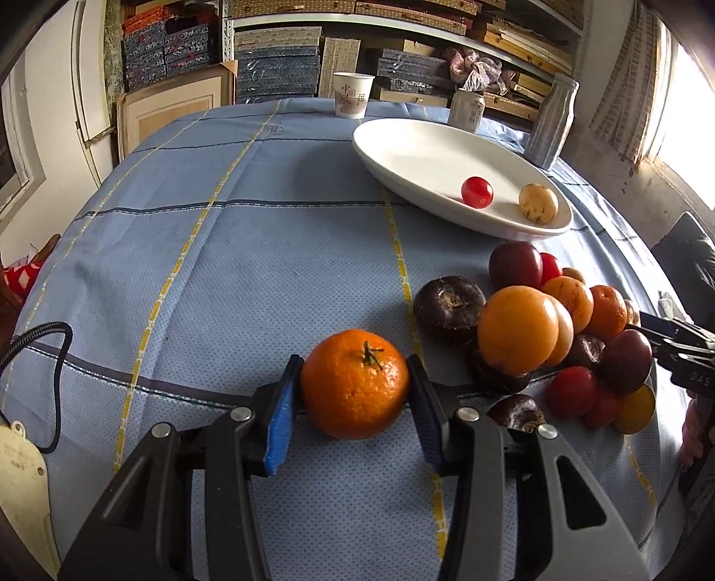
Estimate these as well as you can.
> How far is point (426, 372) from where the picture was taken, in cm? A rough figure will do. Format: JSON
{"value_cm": 14}
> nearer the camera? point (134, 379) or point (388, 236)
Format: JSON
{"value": "point (134, 379)"}
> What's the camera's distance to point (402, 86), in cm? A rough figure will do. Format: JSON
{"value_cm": 102}
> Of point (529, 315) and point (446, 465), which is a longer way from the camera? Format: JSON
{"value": "point (529, 315)"}
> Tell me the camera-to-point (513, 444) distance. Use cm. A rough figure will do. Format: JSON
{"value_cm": 6}
